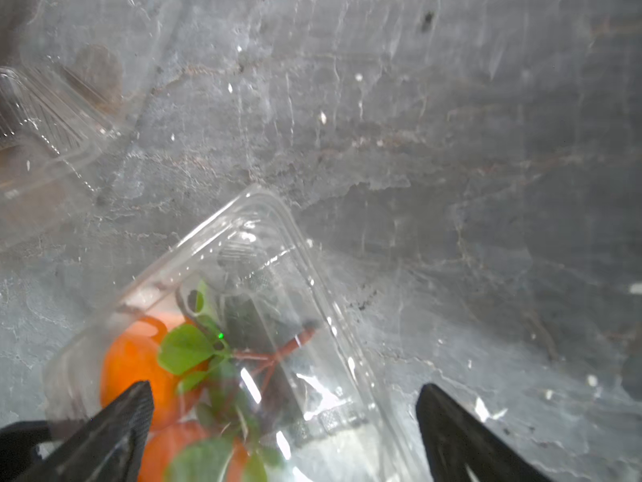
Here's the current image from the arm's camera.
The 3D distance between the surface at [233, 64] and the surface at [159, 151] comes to 3 inches.
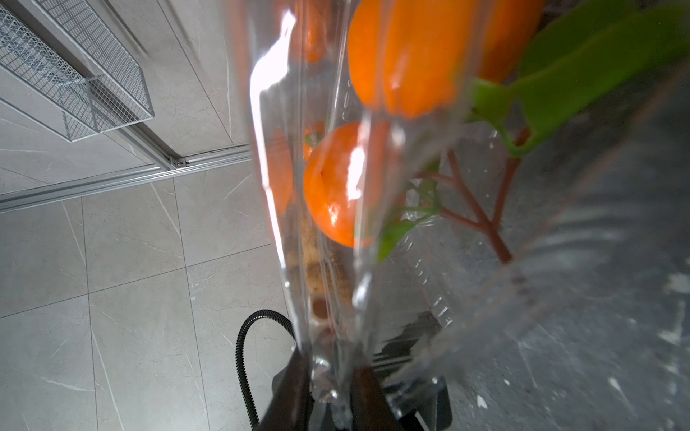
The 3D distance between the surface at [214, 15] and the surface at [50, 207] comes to 29 inches.
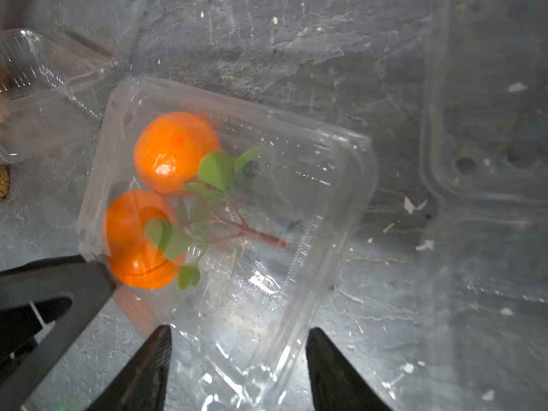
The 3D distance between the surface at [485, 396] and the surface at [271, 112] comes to 8 inches.
